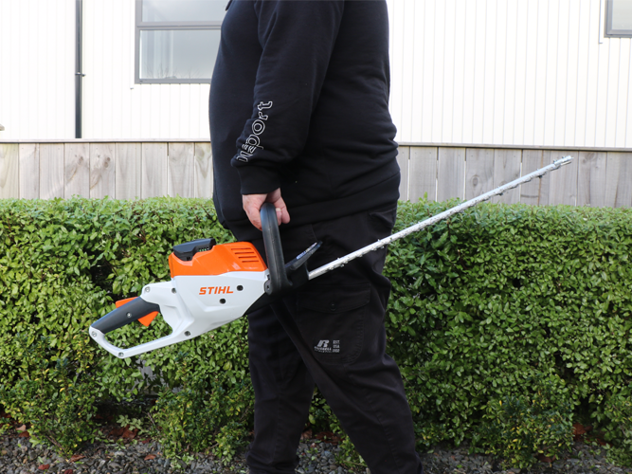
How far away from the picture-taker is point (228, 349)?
2428 millimetres

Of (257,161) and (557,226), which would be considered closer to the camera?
(257,161)

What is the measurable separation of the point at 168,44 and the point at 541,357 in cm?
530

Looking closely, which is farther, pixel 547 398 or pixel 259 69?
pixel 547 398

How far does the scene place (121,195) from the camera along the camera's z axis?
4.13 m

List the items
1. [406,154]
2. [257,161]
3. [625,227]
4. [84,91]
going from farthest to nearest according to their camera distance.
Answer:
[84,91] > [406,154] > [625,227] > [257,161]

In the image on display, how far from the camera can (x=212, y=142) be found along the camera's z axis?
1.55 m

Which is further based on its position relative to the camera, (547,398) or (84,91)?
(84,91)

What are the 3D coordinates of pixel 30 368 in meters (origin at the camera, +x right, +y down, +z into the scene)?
(-1.51, 0.70, 2.52)

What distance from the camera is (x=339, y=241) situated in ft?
4.66

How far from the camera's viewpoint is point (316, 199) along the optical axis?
1.41 m

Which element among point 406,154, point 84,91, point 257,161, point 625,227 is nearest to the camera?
point 257,161

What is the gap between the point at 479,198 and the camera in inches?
56.3

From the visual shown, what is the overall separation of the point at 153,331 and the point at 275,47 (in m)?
1.70

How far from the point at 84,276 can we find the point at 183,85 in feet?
12.5

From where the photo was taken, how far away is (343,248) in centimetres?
142

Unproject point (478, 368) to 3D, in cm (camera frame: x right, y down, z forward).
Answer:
(78, 64, 233)

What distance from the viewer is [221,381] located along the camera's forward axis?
241cm

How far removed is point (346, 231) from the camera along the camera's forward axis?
1.43 m

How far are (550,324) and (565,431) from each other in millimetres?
474

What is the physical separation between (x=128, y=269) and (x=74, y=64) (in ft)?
14.3

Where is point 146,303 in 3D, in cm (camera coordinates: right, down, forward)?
(-55, 22, 155)

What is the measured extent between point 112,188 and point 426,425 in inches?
127
